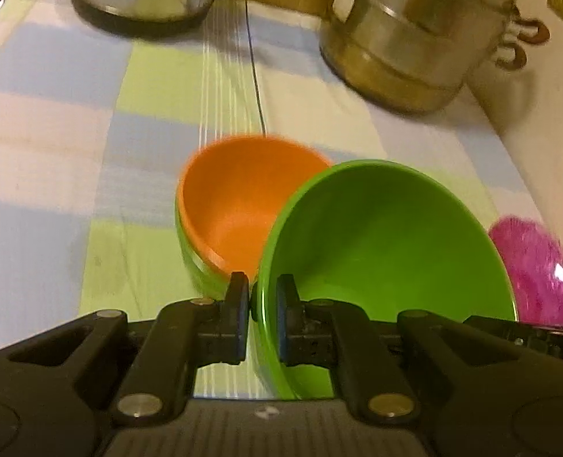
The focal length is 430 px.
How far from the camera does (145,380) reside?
0.070m

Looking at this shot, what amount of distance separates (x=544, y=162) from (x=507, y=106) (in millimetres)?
143

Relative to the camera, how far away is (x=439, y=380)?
74mm

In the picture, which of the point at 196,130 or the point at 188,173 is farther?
the point at 196,130

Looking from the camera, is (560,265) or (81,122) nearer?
(81,122)

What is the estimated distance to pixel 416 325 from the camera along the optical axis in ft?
0.315

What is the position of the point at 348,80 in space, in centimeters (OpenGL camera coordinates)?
(10.1, 21.7, -60.5)

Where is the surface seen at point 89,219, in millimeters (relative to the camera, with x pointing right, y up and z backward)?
(-170, 5, -355)

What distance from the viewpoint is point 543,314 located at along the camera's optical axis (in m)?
0.462

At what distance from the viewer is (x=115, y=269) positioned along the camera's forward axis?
0.340 m

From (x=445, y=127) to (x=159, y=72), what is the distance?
0.452m

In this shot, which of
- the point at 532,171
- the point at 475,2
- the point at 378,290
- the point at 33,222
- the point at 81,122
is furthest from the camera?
the point at 532,171

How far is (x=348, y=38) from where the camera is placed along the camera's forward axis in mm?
564

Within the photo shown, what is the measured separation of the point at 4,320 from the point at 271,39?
1.796 ft

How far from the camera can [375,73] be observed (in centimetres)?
56.9

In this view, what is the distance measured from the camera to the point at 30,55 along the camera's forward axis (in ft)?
1.420

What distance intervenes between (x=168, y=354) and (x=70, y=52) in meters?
0.512

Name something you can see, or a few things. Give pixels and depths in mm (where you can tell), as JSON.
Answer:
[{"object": "large green bowl", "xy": [386, 251], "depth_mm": 236}, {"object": "pink glass dish", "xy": [536, 268]}, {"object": "table", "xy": [7, 171], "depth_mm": 345}, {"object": "stacked steel steamer pot", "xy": [421, 10], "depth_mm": 483}, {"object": "orange bowl", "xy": [242, 194], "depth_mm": 376}]
